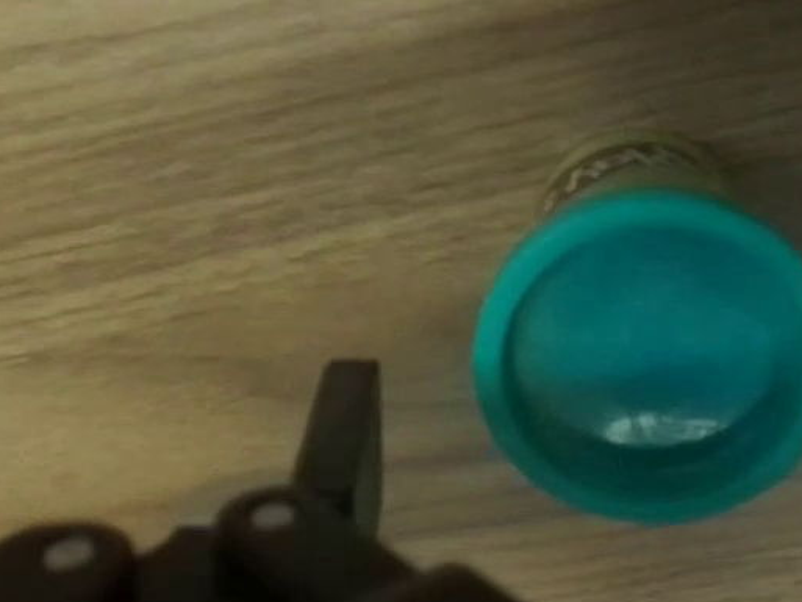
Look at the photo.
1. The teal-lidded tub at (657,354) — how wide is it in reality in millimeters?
50
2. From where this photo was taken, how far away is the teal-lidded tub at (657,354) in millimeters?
161
